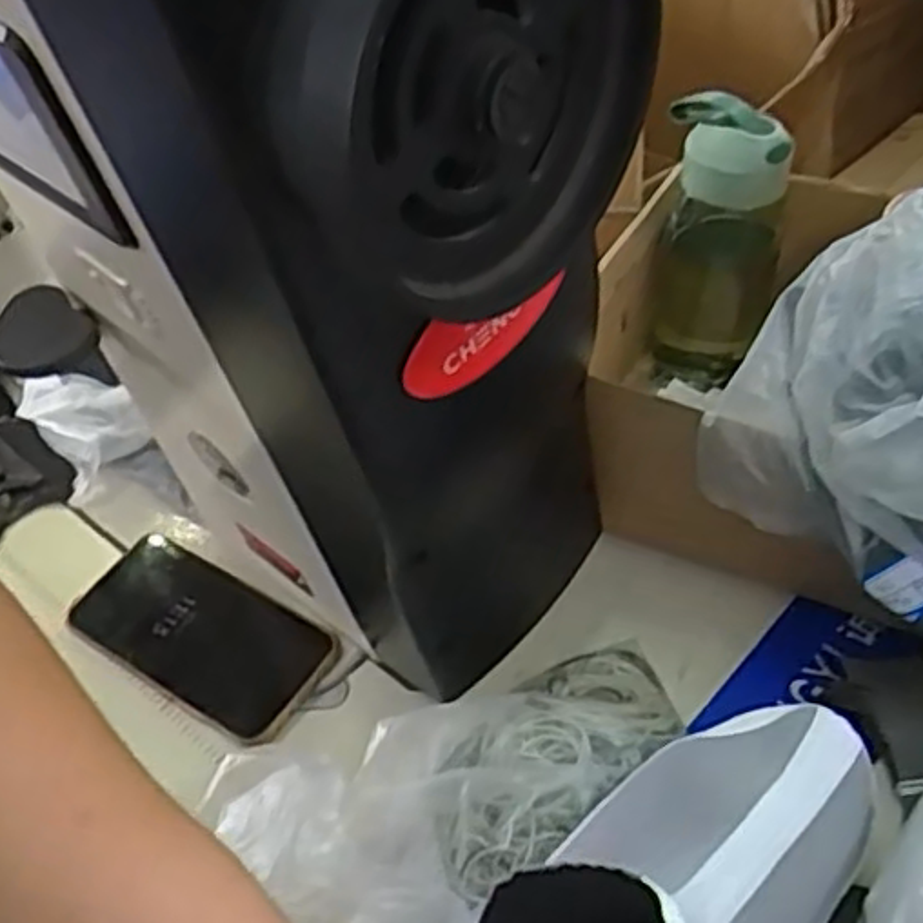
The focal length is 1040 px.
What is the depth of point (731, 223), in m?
0.633
